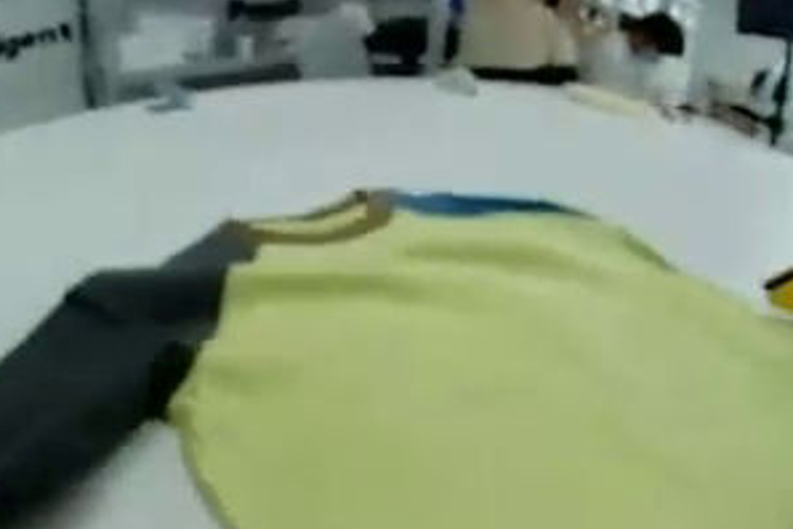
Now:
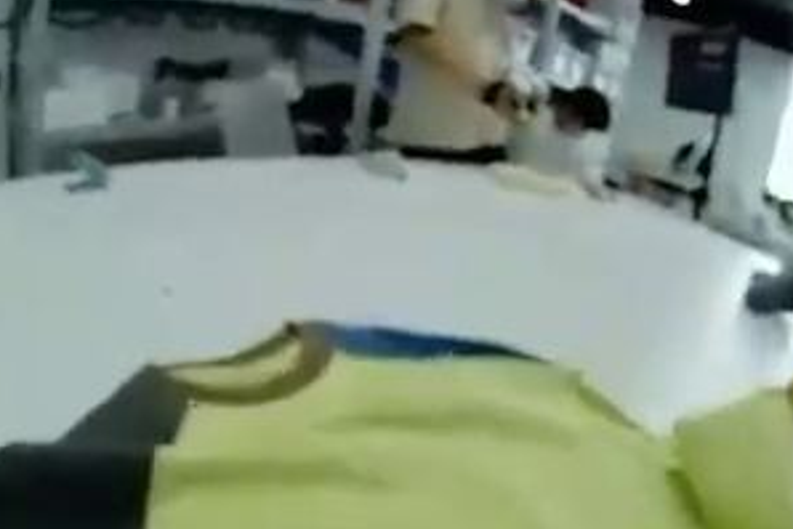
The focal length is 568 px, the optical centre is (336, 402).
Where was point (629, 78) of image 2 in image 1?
[702, 7]
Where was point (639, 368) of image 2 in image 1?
[697, 242]
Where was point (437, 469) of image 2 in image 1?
[490, 290]
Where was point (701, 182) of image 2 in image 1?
[776, 109]
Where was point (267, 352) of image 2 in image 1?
[336, 211]
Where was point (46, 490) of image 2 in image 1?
[132, 300]
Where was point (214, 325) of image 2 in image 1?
[289, 195]
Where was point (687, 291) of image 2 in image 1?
[757, 201]
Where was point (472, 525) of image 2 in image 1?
[520, 332]
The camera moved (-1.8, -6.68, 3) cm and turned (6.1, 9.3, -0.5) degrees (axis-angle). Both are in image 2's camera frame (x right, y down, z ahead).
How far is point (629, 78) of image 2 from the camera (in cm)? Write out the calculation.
Match in image 1: (702, 7)
Lens distortion: too large to triangulate
Depth by eye: about 414.6 cm
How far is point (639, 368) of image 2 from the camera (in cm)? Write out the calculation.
Match in image 1: (697, 242)
Lens distortion: too large to triangulate
Depth by eye: about 47.5 cm
